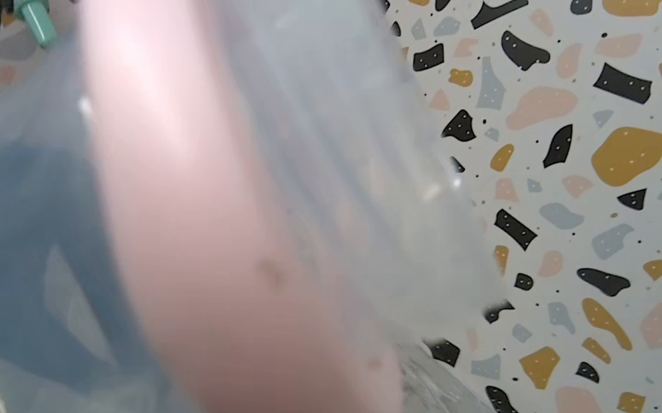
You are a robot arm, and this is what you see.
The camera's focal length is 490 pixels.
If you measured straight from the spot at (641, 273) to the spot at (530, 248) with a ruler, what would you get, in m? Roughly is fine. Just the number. 0.11
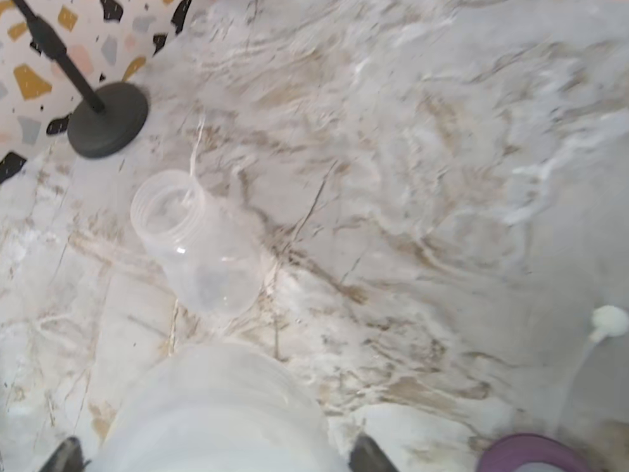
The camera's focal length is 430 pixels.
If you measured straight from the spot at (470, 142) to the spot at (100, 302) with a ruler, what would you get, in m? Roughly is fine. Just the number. 0.38
